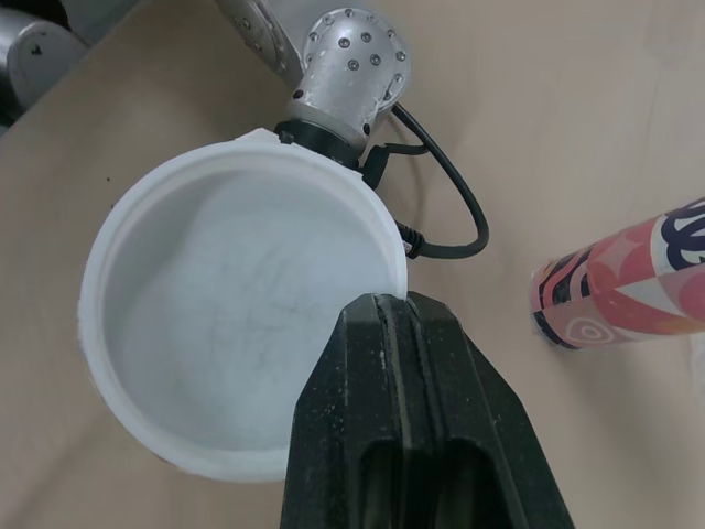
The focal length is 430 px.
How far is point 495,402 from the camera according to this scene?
0.062 metres

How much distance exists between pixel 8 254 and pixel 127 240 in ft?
0.517

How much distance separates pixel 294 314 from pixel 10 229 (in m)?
0.176

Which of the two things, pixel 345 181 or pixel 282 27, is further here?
pixel 282 27

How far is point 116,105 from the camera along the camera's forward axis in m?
0.236

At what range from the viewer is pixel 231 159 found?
98 millimetres

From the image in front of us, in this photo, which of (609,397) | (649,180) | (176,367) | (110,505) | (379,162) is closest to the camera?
(176,367)

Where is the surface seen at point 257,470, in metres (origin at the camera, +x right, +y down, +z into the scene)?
(-0.019, 0.041, 0.085)

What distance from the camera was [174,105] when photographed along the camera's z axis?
0.248 m

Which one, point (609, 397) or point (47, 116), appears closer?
point (47, 116)

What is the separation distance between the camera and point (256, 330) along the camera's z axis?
0.108m

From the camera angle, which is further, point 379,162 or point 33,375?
point 379,162

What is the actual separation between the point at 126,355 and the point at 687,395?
0.394 meters

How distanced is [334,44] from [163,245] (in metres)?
0.154

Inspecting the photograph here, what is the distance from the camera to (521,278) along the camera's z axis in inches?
11.80

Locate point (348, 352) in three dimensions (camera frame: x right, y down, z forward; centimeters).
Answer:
(-0.1, 1.4, 6.7)

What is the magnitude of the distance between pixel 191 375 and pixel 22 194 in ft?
0.575

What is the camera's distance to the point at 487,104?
0.333m

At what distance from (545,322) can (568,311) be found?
0.023m

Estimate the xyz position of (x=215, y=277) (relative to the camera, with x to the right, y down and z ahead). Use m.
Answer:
(-0.034, 0.003, 0.106)

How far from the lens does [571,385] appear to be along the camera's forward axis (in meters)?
0.290

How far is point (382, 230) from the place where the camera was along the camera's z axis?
0.334 feet

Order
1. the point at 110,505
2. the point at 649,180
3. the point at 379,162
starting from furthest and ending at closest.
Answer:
1. the point at 649,180
2. the point at 379,162
3. the point at 110,505
